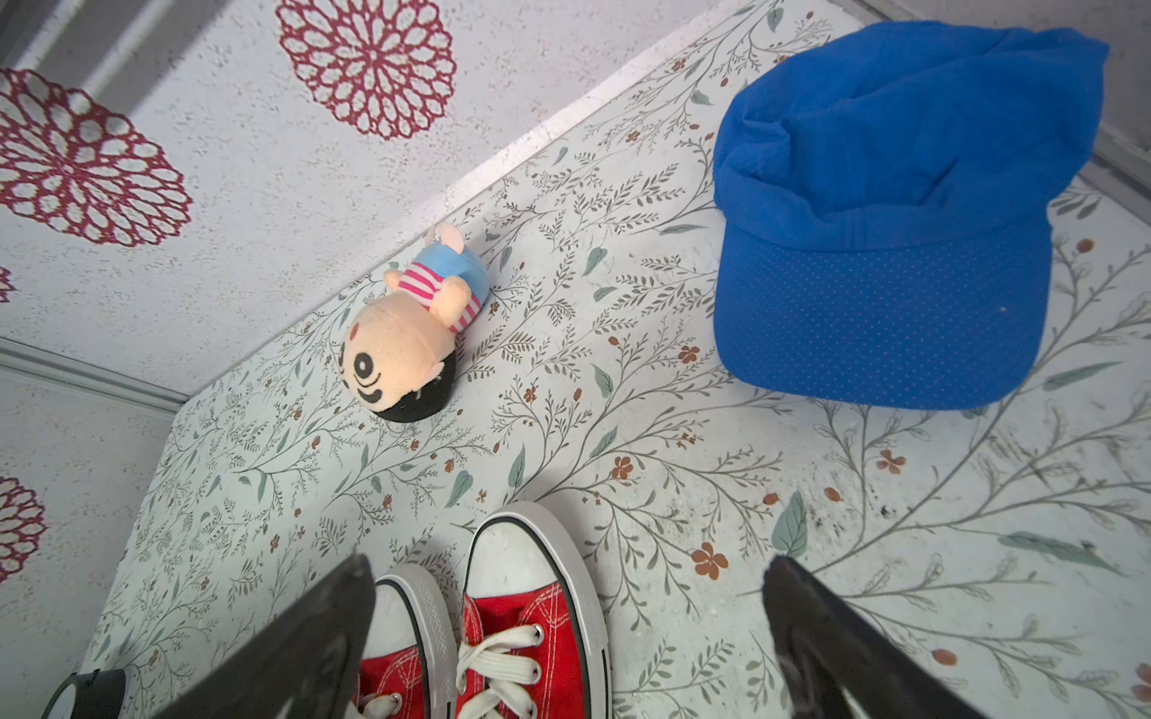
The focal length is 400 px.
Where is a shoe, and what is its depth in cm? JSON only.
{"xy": [533, 670], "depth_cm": 22.3}
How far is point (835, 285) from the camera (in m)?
0.232
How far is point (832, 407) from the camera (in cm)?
24.3
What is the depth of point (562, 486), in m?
0.307
